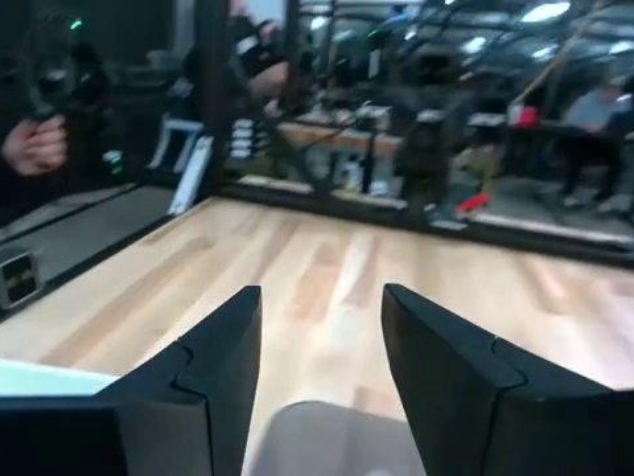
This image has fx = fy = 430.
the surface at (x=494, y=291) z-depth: 21.8 inches
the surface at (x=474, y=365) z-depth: 2.6 inches
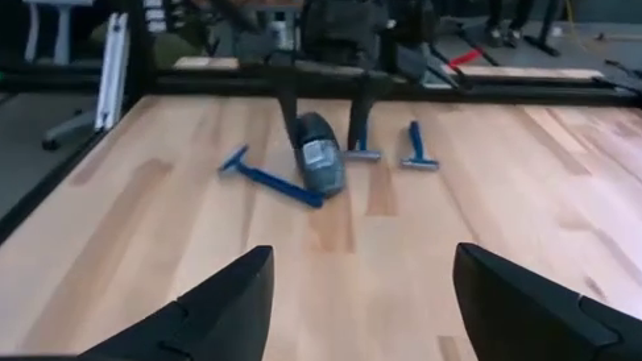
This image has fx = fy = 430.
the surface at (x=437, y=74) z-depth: 24.8 inches
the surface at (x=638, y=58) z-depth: 146.8 inches
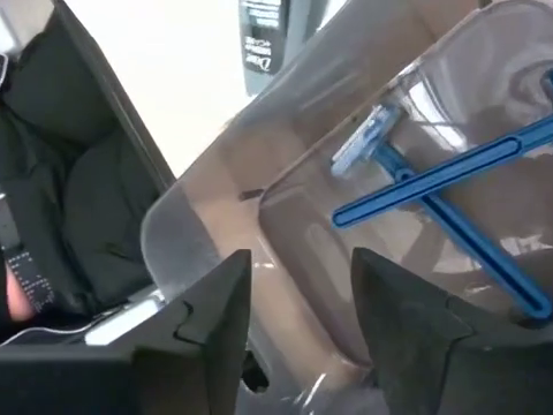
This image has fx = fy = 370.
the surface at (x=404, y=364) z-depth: 3.0 inches
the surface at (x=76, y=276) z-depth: 22.9 inches
